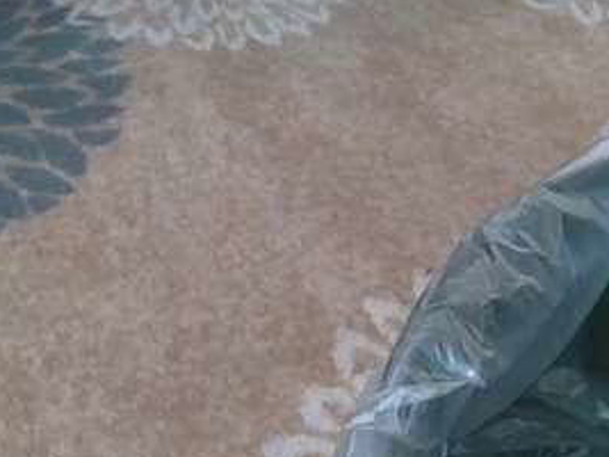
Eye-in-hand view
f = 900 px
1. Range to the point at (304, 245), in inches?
25.9
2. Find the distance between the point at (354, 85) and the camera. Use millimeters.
799
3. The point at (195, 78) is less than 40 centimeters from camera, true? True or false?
false
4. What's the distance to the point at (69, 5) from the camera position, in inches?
32.4
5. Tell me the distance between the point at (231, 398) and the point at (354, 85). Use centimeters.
34.4
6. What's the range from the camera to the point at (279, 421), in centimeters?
55.3
